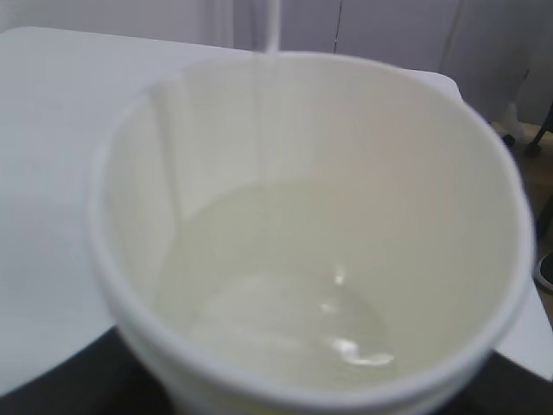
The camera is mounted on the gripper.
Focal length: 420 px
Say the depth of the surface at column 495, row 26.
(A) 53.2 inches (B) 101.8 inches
A
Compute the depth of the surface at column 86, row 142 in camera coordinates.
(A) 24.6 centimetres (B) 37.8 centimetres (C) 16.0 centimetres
B
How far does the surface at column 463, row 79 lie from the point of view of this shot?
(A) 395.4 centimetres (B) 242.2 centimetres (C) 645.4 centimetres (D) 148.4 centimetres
D
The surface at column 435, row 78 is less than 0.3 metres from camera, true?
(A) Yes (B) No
B
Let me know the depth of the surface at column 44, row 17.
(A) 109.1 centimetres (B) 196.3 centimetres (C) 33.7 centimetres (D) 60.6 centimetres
D
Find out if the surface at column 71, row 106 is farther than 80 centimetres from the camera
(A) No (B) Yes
A
